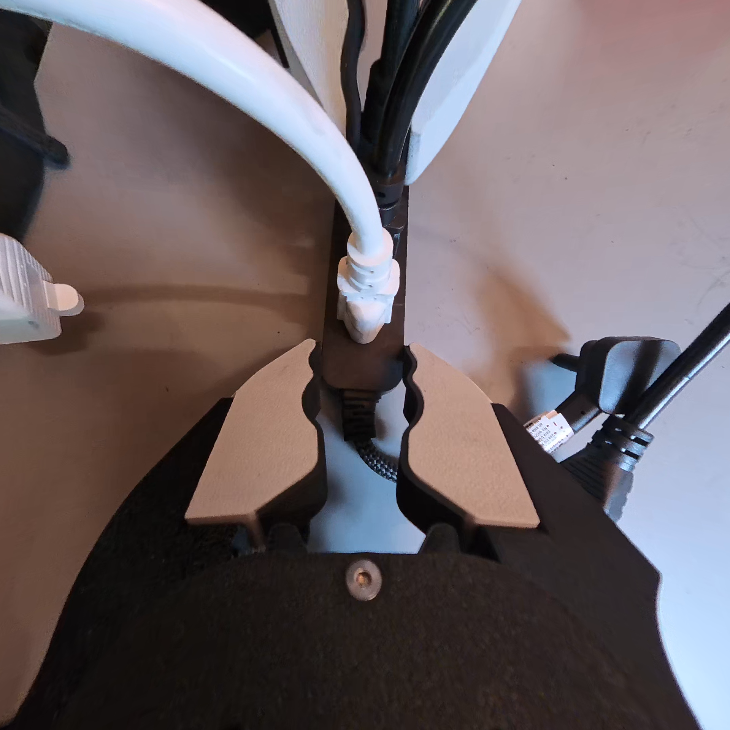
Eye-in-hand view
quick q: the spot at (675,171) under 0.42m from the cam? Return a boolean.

true

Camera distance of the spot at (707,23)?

0.233m.

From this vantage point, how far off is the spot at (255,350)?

0.163m.

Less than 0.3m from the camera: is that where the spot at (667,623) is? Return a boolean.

true

